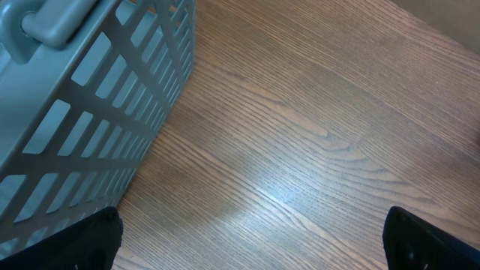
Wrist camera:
If the end effector wanted to touch the grey slatted basket at (88, 96), how should it shift along each of its own axes (cm)? A rough figure will do. left: 7, up: 4 and forward: 4
